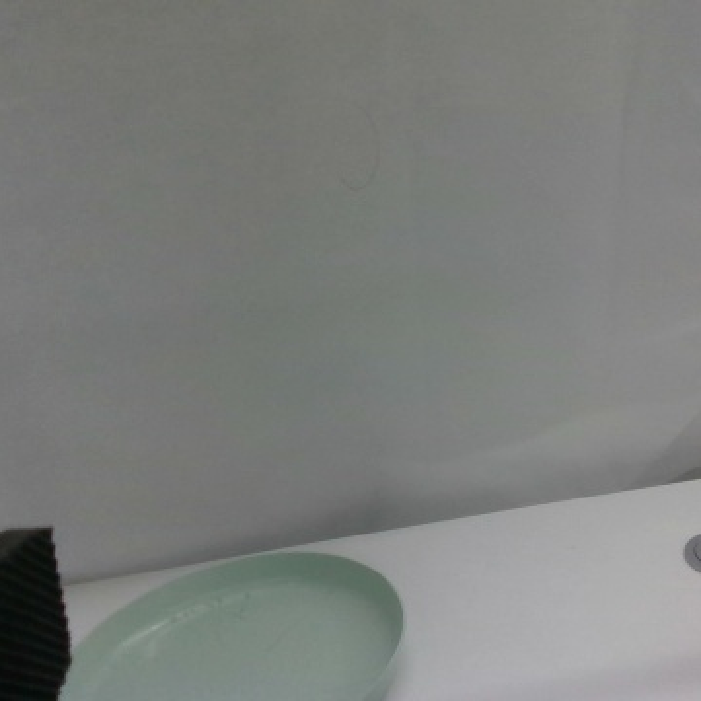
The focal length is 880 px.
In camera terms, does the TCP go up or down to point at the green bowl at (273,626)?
Down.
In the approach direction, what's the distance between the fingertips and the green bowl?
32.1 centimetres.
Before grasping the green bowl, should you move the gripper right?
No.
